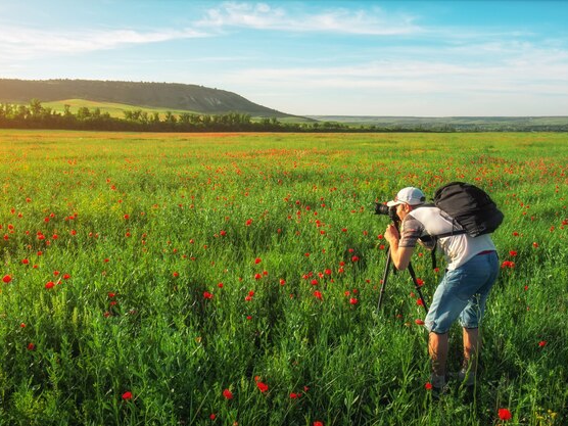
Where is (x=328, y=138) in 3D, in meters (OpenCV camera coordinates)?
(4.88, -8.15, 48.88)

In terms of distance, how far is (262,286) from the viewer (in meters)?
4.36

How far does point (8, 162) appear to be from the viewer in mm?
17560

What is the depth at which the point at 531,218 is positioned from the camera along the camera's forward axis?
810cm

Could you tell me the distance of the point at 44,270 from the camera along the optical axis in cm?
469

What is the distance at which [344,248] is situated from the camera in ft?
19.4

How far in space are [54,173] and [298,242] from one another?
36.8 feet

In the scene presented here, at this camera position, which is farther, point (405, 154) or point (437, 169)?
point (405, 154)

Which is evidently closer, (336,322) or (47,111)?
(336,322)

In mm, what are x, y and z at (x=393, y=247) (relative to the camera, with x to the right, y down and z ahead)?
(857, 271, 3468)

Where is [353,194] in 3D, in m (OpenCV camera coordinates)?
(1.65, -0.43, 10.49)

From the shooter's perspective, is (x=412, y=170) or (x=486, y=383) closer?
(x=486, y=383)

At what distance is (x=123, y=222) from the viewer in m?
7.26

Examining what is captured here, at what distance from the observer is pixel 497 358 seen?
351cm

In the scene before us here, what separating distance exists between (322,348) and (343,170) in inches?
498

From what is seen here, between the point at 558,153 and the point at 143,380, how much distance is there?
30358 millimetres

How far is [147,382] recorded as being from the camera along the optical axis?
114 inches

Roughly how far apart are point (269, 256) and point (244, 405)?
2.60 metres

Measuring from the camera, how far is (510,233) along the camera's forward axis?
21.2 feet

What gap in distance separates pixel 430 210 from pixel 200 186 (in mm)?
9113

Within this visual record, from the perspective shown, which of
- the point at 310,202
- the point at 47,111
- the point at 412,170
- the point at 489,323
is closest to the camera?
the point at 489,323

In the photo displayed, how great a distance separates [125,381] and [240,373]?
778 millimetres

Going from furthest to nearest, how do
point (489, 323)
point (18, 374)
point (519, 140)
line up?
point (519, 140), point (489, 323), point (18, 374)
